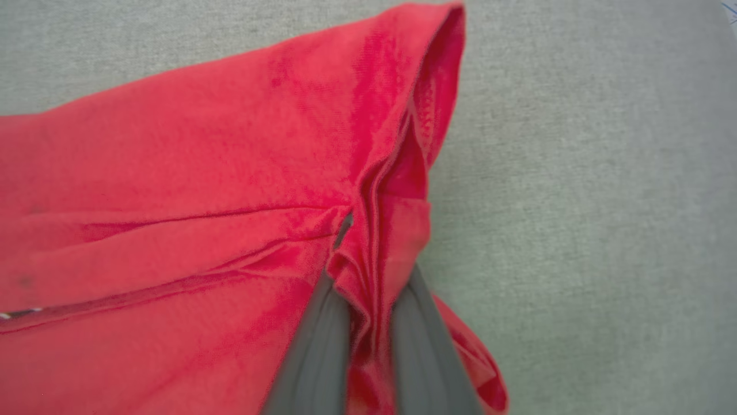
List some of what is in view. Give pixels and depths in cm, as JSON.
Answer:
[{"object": "garment", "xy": [201, 172], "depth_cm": 11.3}]

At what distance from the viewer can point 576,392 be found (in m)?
0.11

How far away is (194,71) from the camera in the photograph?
11.5 centimetres

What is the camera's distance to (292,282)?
0.353ft

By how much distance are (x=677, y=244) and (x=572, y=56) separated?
0.325ft

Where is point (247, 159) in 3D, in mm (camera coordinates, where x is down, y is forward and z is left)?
(-18, 114, 48)

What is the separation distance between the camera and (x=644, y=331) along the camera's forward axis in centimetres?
11.5

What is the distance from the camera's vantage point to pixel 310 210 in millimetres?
112

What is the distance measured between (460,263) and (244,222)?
89mm

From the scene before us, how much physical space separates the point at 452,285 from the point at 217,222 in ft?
0.32

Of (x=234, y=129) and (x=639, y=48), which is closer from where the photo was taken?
(x=234, y=129)

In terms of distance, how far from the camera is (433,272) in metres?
0.12

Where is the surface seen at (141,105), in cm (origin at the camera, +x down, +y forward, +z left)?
(-4.1, 11.4, 9.3)

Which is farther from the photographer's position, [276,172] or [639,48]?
[639,48]

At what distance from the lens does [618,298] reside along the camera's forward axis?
0.382ft

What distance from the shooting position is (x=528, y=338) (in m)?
0.11

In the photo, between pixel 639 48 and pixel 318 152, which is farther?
pixel 639 48
